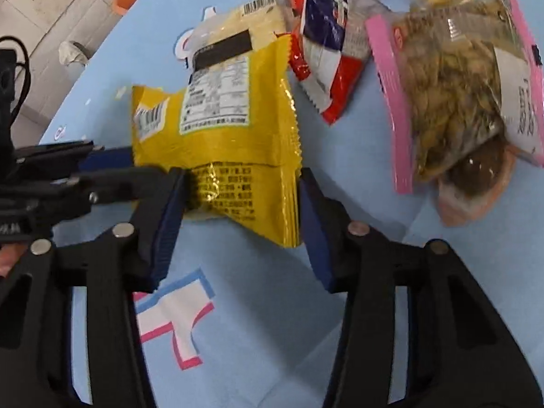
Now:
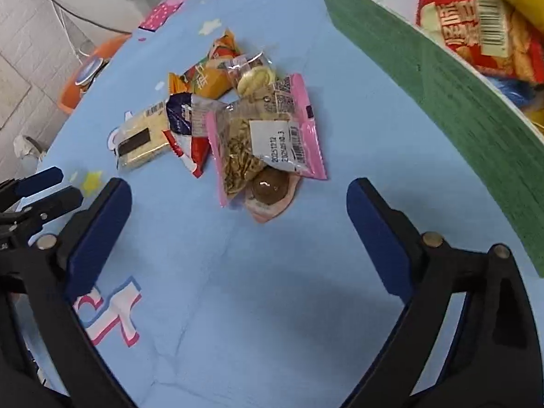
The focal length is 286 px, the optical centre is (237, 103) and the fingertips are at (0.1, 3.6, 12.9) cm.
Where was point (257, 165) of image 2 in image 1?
[487, 131]
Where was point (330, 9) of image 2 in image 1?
out of view
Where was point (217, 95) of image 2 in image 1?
out of view
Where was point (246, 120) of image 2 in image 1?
[484, 44]
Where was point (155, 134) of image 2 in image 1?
[261, 40]
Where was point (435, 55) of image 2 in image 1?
out of view
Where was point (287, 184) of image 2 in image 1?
[499, 168]
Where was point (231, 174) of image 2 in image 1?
[446, 141]
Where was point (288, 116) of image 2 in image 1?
[523, 56]
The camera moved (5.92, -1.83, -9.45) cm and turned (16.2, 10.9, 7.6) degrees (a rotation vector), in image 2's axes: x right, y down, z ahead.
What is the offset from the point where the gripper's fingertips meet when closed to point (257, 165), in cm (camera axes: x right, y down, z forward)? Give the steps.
Match in image 1: (487, 131)
Lens distortion: too large to triangulate
Depth by eye: about 17.3 cm
Right of the camera = (x - centre x) * depth / focal length = (257 - 237) * 17.3 / 286 = 1.2 cm
Down from the camera = (y - centre y) * depth / focal length = (165 - 103) * 17.3 / 286 = 3.8 cm
Offset = (right, down, depth) - fingertips = (1.2, 3.8, 17.3) - (0.1, 3.6, 12.9) = (1.1, 0.2, 4.4) cm
Between the fingers? no
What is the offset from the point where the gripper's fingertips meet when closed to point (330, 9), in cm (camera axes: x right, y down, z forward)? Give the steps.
Match in image 1: out of view, so can't triangulate
Depth by eye: about 23.5 cm
Right of the camera: about 8.3 cm
Down from the camera: about -8.4 cm
Offset = (right, down, depth) - fingertips = (8.3, -8.4, 23.5) - (0.1, 3.6, 12.9) = (8.2, -12.0, 10.6) cm
Between the fingers? no
